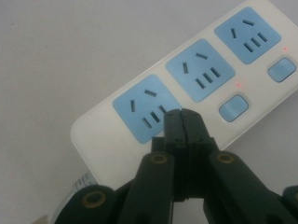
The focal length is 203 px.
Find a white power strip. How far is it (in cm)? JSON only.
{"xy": [264, 51], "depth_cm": 13.3}
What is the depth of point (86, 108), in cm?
15.7
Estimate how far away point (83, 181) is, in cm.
12.4
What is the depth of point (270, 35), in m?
0.136
